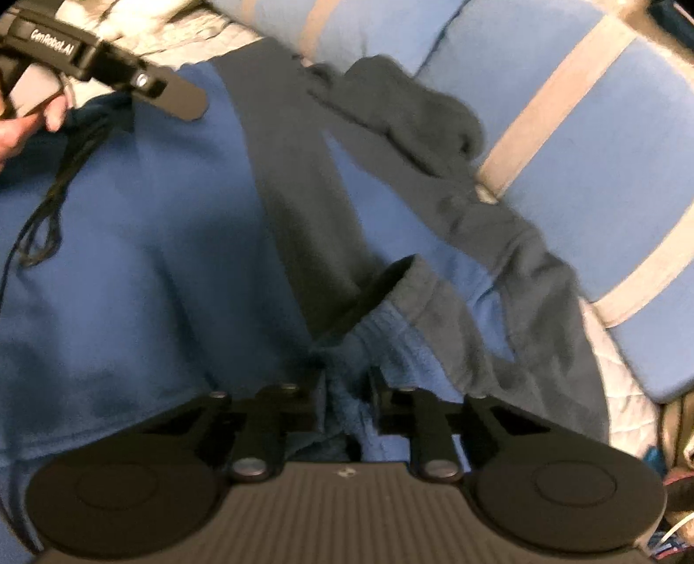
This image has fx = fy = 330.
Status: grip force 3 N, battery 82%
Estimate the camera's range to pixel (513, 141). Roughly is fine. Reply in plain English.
32 centimetres or so.
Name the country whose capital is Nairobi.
Kenya
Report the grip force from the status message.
The grip force is 3 N.
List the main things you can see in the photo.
Clothing, striped cushions, black gripper parts, a dark cord, part of a hand
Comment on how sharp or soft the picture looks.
The picture looks somewhat soft, with fine detail smoothed away.
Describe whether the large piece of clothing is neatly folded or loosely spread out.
It is loosely spread out and rumpled.
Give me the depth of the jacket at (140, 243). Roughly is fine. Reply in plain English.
I'd estimate 20 centimetres.
